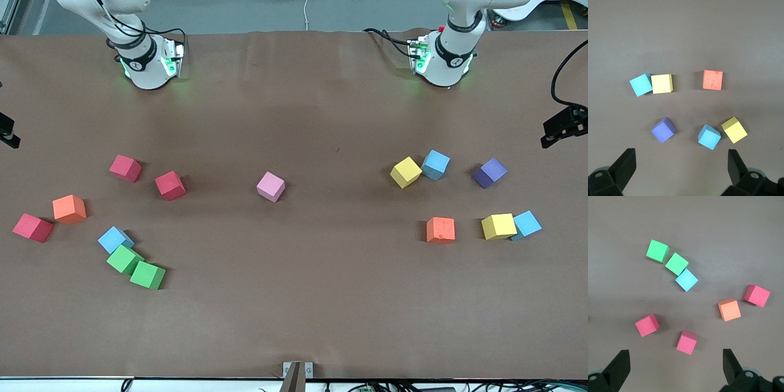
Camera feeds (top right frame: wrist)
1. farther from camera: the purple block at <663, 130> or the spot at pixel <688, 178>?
the spot at pixel <688, 178>
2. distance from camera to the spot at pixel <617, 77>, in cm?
approx. 60.2 cm
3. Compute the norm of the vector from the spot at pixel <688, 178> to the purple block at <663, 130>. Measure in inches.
approx. 10.2 in
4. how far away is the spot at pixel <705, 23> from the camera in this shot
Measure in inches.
approx. 22.0 in
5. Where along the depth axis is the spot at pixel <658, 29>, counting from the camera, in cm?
approx. 56.8 cm
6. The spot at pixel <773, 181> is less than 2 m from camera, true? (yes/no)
yes
